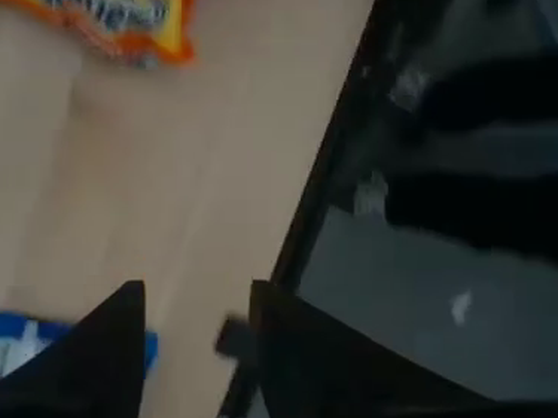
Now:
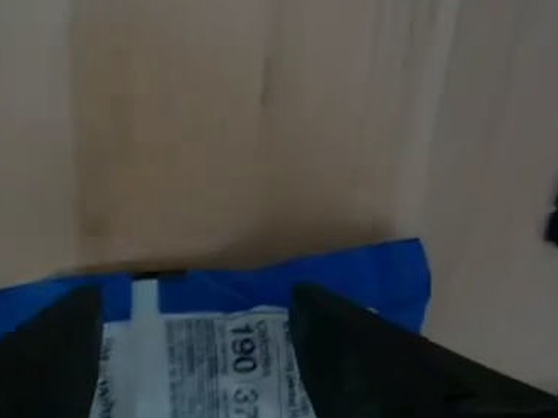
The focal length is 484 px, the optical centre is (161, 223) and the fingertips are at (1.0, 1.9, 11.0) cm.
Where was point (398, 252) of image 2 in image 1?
[147, 337]
